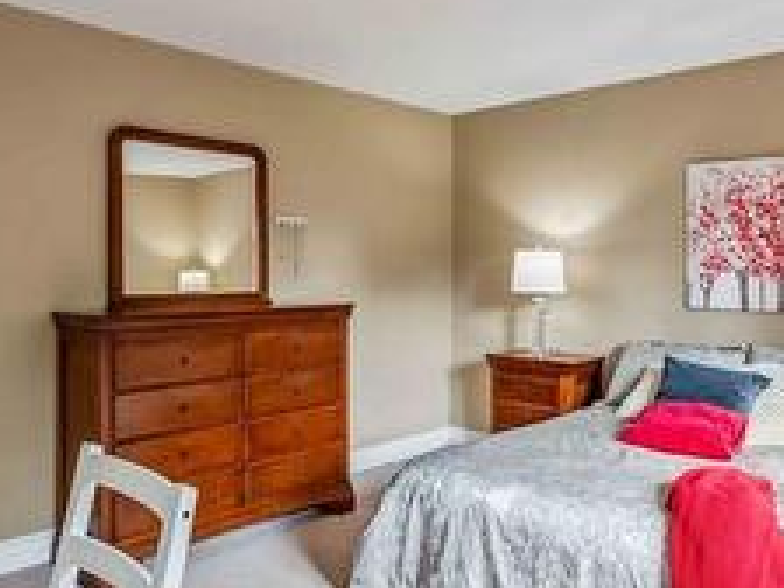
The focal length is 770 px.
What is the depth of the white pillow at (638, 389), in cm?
351.2
